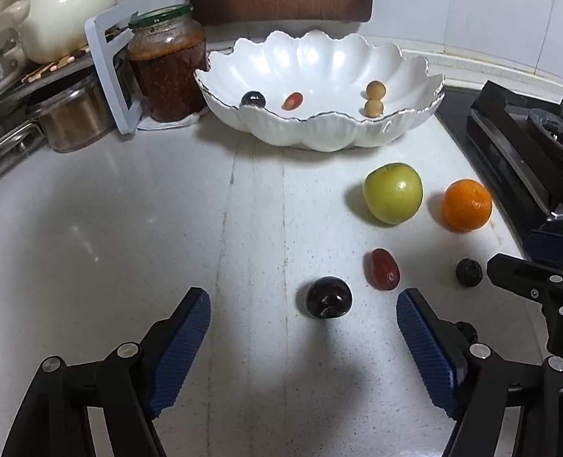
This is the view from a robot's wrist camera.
Need the closer of the spot at pixel x=360, y=324 and the spot at pixel x=467, y=232 to the camera.
The spot at pixel x=360, y=324
is the spot at pixel x=326, y=350 nearer to camera compared to the spot at pixel x=244, y=146
Yes or no?
Yes
From this vantage point, how far off is the spot at pixel x=374, y=235?
8.8 in
Estimate depth: the spot at pixel x=76, y=350.
6.8 in
depth of the spot at pixel x=366, y=272
8.0 in
